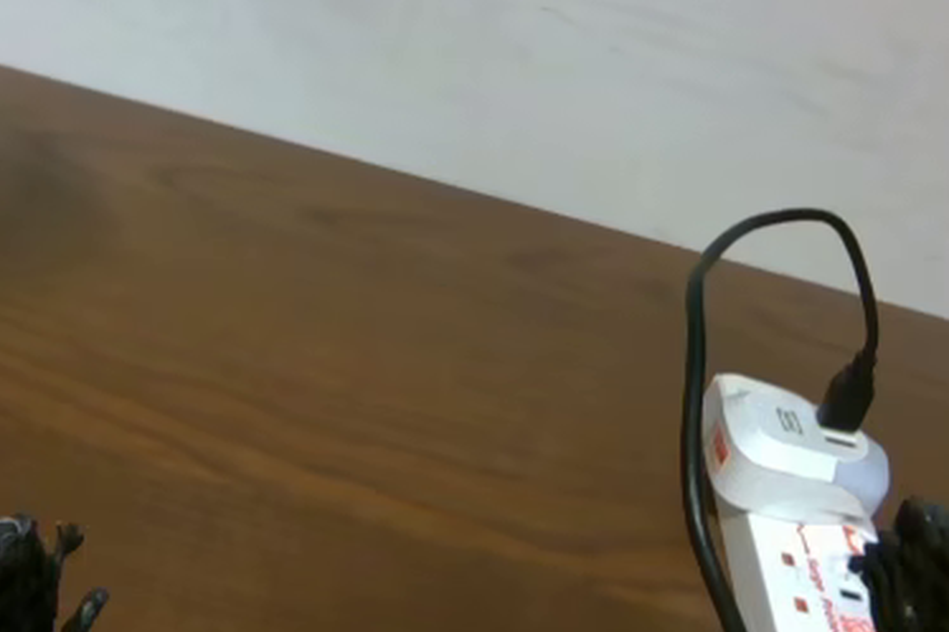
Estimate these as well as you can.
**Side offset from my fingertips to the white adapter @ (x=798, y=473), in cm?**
right by 13.8 cm

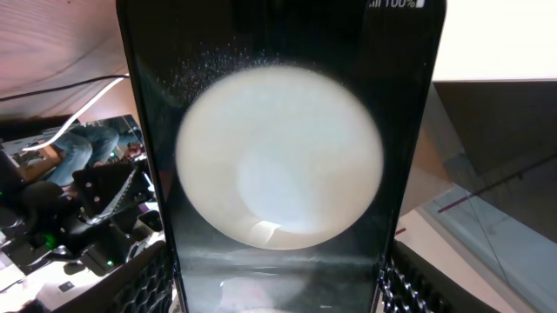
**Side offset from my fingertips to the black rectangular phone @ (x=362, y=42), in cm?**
right by 2.0 cm

